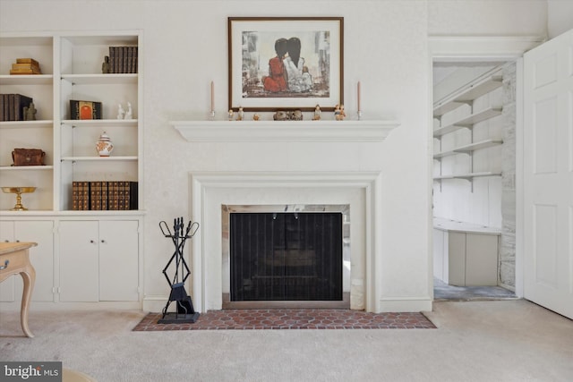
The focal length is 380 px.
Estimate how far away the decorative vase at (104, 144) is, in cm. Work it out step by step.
Opposite edges: (104, 131), (104, 156)
Actual size ≈ 21.6 cm
Size in pixels = 156 - 131 = 25 px
Depth = focal length · actual size / size in pixels = 380 · 21.6 / 25 = 328.3 cm
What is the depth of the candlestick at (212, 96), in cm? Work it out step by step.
Opposite edges: (212, 81), (213, 112)
Actual size ≈ 25.4 cm
Size in pixels = √((213 - 212)² + (112 - 81)²) = 31 px
Depth = focal length · actual size / size in pixels = 380 · 25.4 / 31 = 311.4 cm
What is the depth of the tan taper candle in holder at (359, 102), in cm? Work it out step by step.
Opposite edges: (358, 80), (359, 120)
Actual size ≈ 32.5 cm
Size in pixels = √((359 - 358)² + (120 - 80)²) = 40 px
Depth = focal length · actual size / size in pixels = 380 · 32.5 / 40 = 308.8 cm
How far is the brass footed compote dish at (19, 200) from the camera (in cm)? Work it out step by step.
Opposite edges: (1, 188), (36, 188)
Actual size ≈ 30.3 cm
Size in pixels = 36 - 1 = 35 px
Depth = focal length · actual size / size in pixels = 380 · 30.3 / 35 = 329.0 cm
